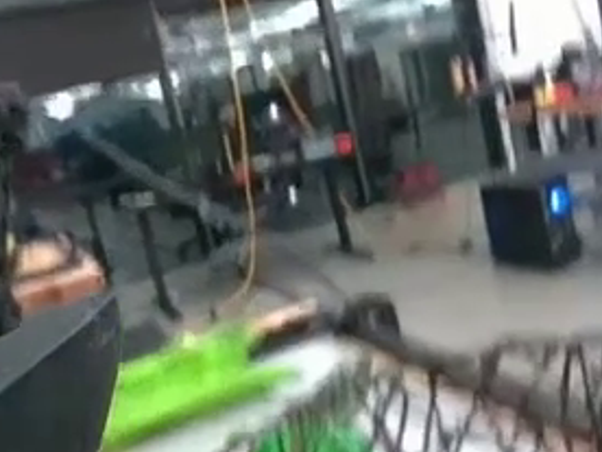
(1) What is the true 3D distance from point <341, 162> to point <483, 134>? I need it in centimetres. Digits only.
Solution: 107
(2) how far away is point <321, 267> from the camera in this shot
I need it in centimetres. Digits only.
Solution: 464
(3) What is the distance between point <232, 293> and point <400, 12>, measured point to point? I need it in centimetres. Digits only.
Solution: 227
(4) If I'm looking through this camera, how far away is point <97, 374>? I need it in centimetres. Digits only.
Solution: 10
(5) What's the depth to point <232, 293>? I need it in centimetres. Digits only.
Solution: 436
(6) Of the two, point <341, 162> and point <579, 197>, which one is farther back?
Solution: point <341, 162>
